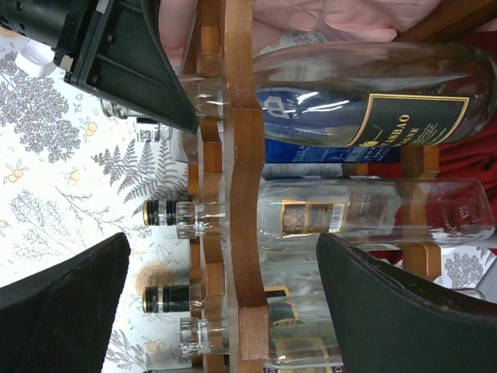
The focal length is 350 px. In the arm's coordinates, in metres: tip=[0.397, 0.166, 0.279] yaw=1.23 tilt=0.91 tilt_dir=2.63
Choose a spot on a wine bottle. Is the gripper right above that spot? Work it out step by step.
Wine bottle: pixel (373, 200)
Going straight down, the gripper lands at: (191, 220)
Error right in the picture ≈ 0.159 m
Error up in the picture ≈ 0.015 m
Picture right, in the arm's axes = (cos(yaw), sin(yaw)) = (cos(1.23), sin(1.23)) = (0.334, 0.942)
Picture up, in the arm's axes = (-sin(yaw), cos(yaw)) = (-0.942, 0.334)
Move = error right · picture right + error up · picture up = 0.159 · (0.334, 0.942) + 0.015 · (-0.942, 0.334) = (0.039, 0.155) m
Target = tip + move = (0.397, 0.166) + (0.039, 0.155) = (0.436, 0.321) m
Length of the move = √(0.039² + 0.155²) = 0.160 m
Lined up (within 0.02 m)? 0.160 ≥ 0.02, so no
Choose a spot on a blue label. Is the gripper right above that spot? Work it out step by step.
Blue label: pixel (341, 156)
Going straight down, the gripper lands at: (191, 220)
Error right in the picture ≈ 0.178 m
Error up in the picture ≈ 0.065 m
Picture right, in the arm's axes = (cos(yaw), sin(yaw)) = (cos(1.23), sin(1.23)) = (0.334, 0.942)
Picture up, in the arm's axes = (-sin(yaw), cos(yaw)) = (-0.942, 0.334)
Move = error right · picture right + error up · picture up = 0.178 · (0.334, 0.942) + 0.065 · (-0.942, 0.334) = (-0.002, 0.189) m
Target = tip + move = (0.397, 0.166) + (-0.002, 0.189) = (0.395, 0.355) m
Length of the move = √((-0.002)² + 0.189²) = 0.189 m
Lined up (within 0.02 m)? 0.189 ≥ 0.02, so no
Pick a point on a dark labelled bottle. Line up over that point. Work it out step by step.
Dark labelled bottle: pixel (348, 93)
Going straight down, the gripper lands at: (191, 220)
Error right in the picture ≈ 0.111 m
Error up in the picture ≈ 0.094 m
Picture right, in the arm's axes = (cos(yaw), sin(yaw)) = (cos(1.23), sin(1.23)) = (0.334, 0.942)
Picture up, in the arm's axes = (-sin(yaw), cos(yaw)) = (-0.942, 0.334)
Move = error right · picture right + error up · picture up = 0.111 · (0.334, 0.942) + 0.094 · (-0.942, 0.334) = (-0.051, 0.136) m
Target = tip + move = (0.397, 0.166) + (-0.051, 0.136) = (0.346, 0.302) m
Length of the move = √((-0.051)² + 0.136²) = 0.145 m
Lined up before the move (within 0.02 m)? 0.145 ≥ 0.02, so no
